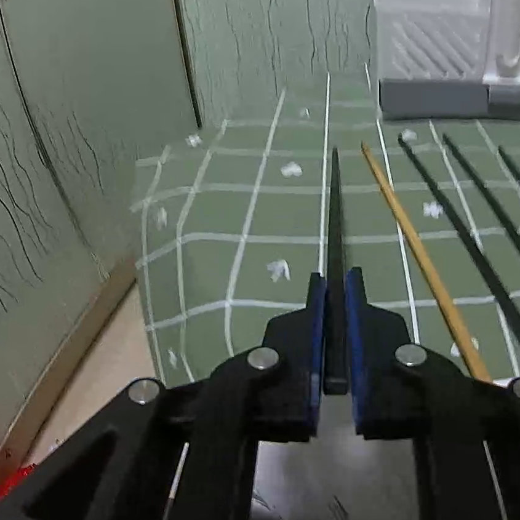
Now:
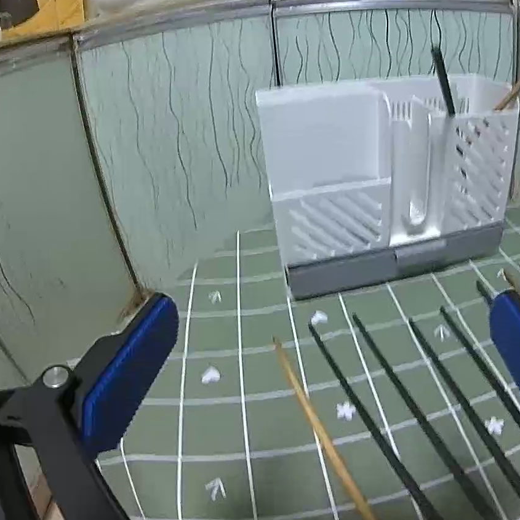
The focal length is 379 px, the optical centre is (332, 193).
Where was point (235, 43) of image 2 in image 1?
out of view
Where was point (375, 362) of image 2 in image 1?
[464, 174]
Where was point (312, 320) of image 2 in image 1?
[402, 135]
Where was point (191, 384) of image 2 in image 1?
[269, 174]
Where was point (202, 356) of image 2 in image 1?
[284, 154]
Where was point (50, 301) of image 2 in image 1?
[118, 154]
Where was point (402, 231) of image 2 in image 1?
[495, 71]
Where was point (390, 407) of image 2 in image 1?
[478, 213]
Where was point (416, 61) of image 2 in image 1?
out of view
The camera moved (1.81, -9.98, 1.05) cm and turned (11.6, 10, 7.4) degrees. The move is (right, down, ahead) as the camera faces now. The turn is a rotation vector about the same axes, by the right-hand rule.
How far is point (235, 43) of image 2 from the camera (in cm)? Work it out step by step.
Same point in image 1: out of view, so can't triangulate
Depth by eye ~ 63.5 cm
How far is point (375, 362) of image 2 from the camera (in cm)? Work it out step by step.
Same point in image 1: (464, 174)
Lens distortion: too large to triangulate
Depth by eye ~ 27.7 cm
